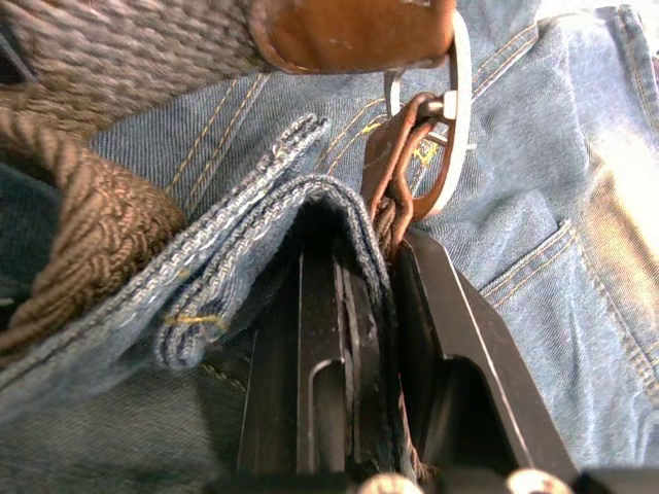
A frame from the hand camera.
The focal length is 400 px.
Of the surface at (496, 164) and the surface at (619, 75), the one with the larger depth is the surface at (619, 75).
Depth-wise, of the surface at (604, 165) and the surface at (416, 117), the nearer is the surface at (416, 117).
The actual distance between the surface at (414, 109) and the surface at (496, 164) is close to 5.8 inches.
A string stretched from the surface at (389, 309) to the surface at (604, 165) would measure 9.9 inches.
